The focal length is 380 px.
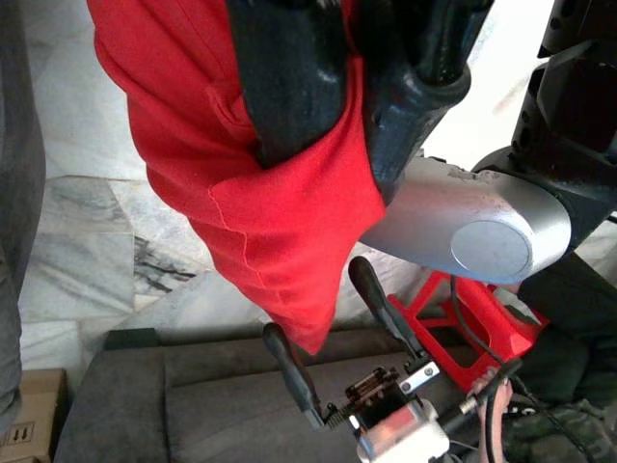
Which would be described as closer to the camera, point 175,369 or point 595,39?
point 595,39

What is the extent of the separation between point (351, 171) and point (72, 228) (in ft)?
3.190

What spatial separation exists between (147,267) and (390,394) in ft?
2.764

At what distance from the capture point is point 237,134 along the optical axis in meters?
0.075

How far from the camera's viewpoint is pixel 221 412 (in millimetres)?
912

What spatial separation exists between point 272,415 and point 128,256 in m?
0.534

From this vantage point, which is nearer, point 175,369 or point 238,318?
point 175,369

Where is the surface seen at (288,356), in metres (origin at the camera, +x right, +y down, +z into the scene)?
(-0.016, 0.091, 0.274)

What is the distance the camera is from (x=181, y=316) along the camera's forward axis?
1.108 meters

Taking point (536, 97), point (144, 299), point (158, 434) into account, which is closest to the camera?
point (536, 97)

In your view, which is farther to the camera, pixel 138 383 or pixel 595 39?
pixel 138 383

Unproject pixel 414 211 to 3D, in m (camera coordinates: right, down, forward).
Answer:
(0.082, -0.014, 0.302)

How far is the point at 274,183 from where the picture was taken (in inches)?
2.52

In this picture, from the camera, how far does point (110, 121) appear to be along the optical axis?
2.518ft

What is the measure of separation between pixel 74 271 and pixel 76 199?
20.0 cm

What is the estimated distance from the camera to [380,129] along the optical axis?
0.198ft

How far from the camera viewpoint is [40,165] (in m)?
0.662

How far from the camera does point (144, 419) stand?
2.882ft

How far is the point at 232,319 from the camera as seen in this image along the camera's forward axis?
1185 millimetres

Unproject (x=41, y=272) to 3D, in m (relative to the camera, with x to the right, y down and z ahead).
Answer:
(-0.641, 0.101, 0.898)

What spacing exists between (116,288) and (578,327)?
1219 mm

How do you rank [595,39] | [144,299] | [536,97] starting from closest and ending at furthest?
[595,39], [536,97], [144,299]

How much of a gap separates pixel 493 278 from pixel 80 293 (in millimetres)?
995
